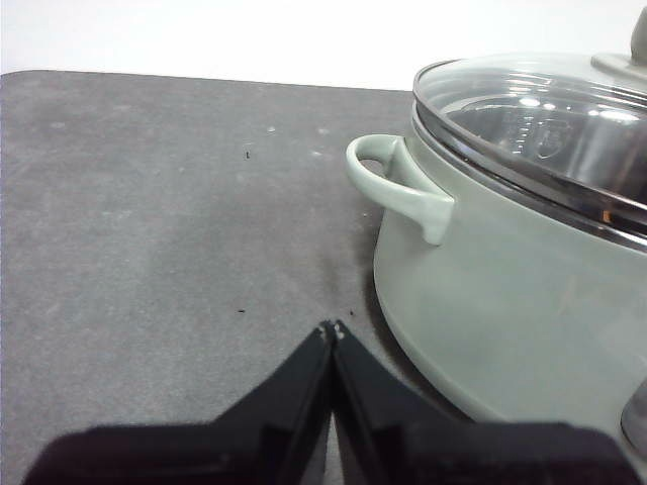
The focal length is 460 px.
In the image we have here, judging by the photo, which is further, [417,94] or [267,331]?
[267,331]

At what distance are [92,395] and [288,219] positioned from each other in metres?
0.205

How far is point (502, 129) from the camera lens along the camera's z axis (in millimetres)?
320

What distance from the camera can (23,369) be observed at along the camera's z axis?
24.9cm

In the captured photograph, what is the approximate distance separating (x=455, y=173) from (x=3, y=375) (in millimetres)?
254

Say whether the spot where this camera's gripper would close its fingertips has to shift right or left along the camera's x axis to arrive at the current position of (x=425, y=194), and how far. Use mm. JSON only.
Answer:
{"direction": "right", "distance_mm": 41}

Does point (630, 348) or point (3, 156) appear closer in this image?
point (630, 348)

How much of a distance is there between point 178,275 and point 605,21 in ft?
2.616

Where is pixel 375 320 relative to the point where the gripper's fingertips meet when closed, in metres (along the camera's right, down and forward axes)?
(0.030, 0.025, 0.172)

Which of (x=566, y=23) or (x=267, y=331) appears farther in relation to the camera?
(x=566, y=23)

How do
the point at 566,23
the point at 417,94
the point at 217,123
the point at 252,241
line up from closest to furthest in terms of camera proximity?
the point at 417,94
the point at 252,241
the point at 217,123
the point at 566,23

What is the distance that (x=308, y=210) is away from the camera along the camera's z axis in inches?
16.23

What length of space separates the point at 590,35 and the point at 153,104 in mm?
698

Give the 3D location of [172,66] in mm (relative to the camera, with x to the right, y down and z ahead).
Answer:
(-240, -268, 697)

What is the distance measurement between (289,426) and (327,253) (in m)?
0.286

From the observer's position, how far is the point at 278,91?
685mm

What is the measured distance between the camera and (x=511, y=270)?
0.185 meters

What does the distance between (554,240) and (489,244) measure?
26 millimetres

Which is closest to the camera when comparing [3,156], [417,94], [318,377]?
[318,377]

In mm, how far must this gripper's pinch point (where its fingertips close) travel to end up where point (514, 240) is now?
91

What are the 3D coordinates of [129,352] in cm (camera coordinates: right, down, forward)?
(-11.6, 6.3, 26.5)

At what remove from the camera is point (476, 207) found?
18.9 centimetres

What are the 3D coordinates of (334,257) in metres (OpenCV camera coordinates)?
(0.002, 0.011, 0.358)

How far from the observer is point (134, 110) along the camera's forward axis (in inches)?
22.51

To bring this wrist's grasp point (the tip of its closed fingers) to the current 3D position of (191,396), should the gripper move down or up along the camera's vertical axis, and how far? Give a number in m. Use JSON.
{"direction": "down", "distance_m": 0.055}

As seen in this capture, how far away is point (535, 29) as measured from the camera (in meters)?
0.741

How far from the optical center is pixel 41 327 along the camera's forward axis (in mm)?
274
